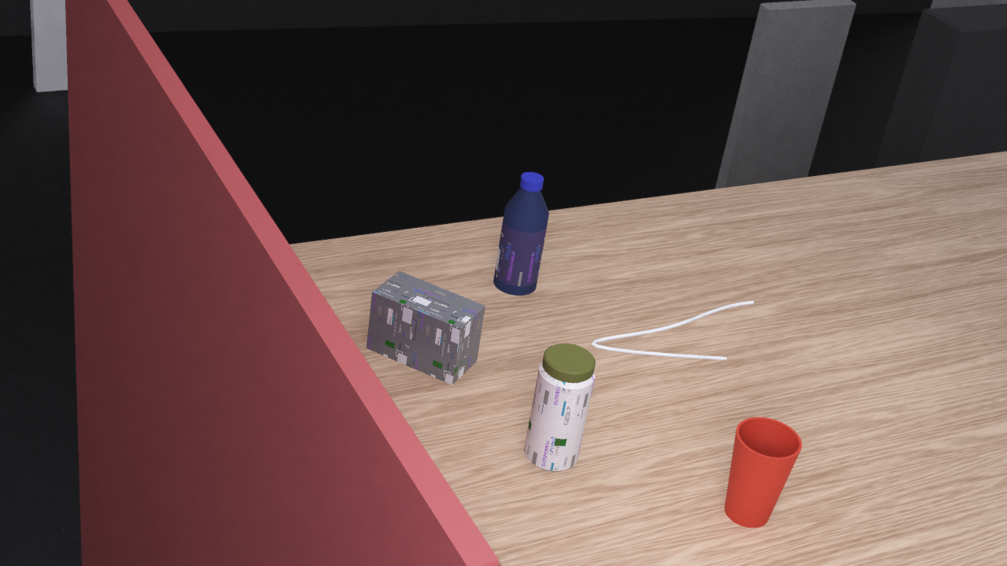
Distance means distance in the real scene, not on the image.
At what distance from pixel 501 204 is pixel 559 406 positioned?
2.385 metres

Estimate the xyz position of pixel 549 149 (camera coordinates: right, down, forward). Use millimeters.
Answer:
(138, -400, 4238)

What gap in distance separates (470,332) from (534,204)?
0.231 meters

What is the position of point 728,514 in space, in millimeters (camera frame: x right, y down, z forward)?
(251, 259, 1579)

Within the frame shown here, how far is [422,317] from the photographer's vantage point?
1.694 meters

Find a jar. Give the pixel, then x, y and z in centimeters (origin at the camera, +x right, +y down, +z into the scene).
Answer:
(559, 407), at (6.2, 13.7, 155.0)

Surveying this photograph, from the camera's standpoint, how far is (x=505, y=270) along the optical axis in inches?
74.67

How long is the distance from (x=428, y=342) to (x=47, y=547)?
1.216 metres

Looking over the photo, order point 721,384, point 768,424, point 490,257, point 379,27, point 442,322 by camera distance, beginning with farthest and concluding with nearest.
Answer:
point 379,27 > point 490,257 > point 721,384 > point 442,322 > point 768,424

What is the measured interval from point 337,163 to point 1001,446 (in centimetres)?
252.9

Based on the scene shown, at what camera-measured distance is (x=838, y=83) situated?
16.390ft

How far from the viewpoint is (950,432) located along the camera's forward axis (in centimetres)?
177.8

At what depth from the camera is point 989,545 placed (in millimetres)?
1601

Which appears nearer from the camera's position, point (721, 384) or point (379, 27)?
point (721, 384)

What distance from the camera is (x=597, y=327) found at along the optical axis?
187.2 centimetres

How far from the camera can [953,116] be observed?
291.3 cm

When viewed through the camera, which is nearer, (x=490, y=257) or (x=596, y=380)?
(x=596, y=380)

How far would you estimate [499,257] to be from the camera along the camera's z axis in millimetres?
1901
